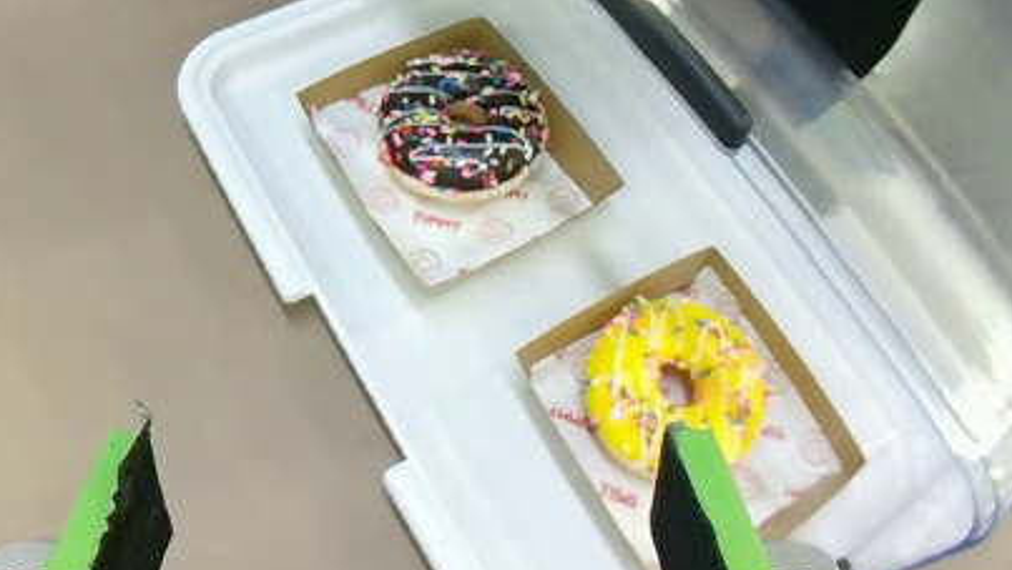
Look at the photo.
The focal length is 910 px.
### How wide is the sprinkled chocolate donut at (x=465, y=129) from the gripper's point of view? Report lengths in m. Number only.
0.091

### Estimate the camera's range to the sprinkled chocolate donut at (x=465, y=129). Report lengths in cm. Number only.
48.7

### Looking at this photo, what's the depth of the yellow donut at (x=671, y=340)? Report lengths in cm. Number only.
42.8

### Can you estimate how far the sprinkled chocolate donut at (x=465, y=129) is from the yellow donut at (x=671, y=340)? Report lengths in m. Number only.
0.156

